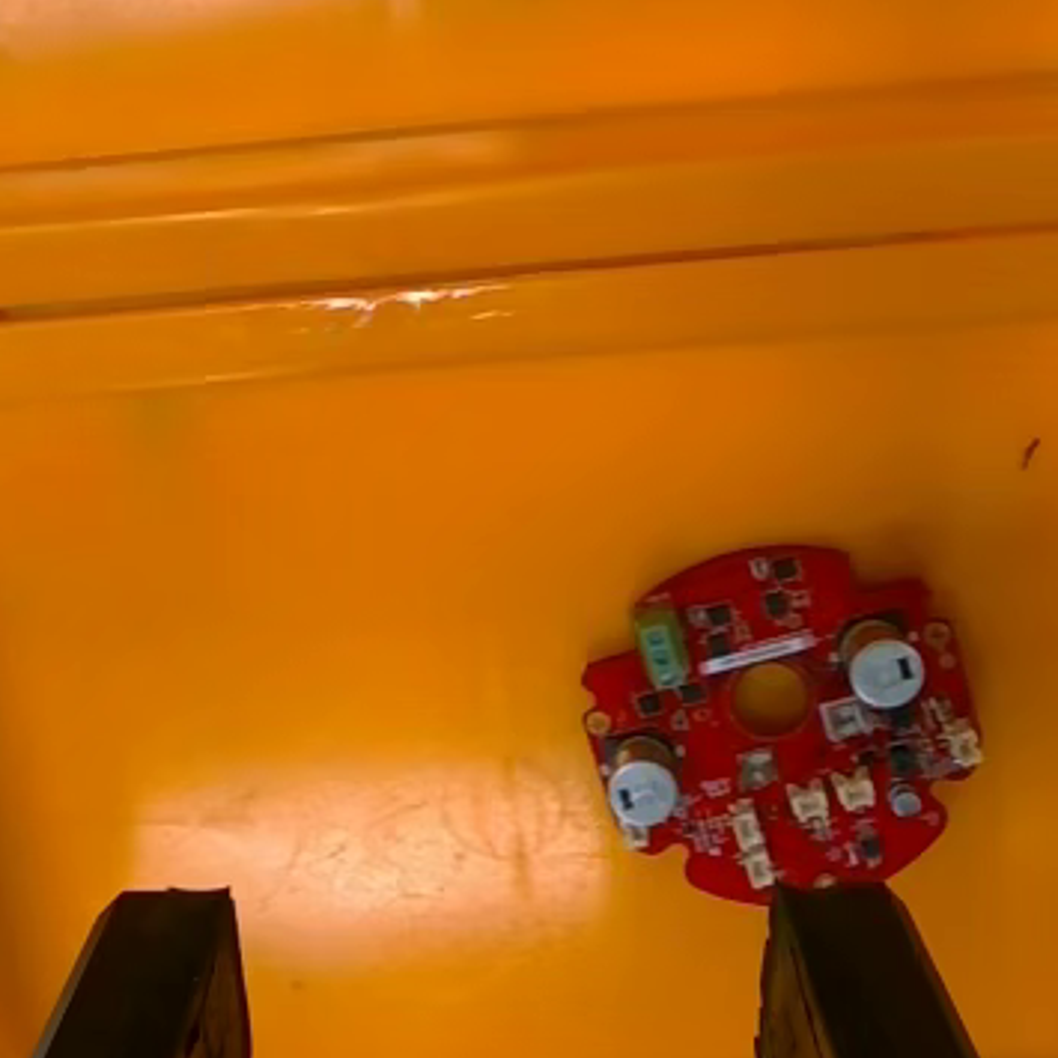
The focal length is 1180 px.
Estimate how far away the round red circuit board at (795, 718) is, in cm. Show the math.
Real span: about 9.1 cm
Endpoints: (596, 762), (966, 682)
Span in the image = sqrt((966 - 596)^2 + (762 - 682)^2) = 379 px
Depth = focal length * real span / span in the image = 1180 * 9.1 / 379 = 28.3 cm
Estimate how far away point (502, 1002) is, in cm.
32.5
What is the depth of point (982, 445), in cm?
27.1
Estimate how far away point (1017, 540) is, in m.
0.28
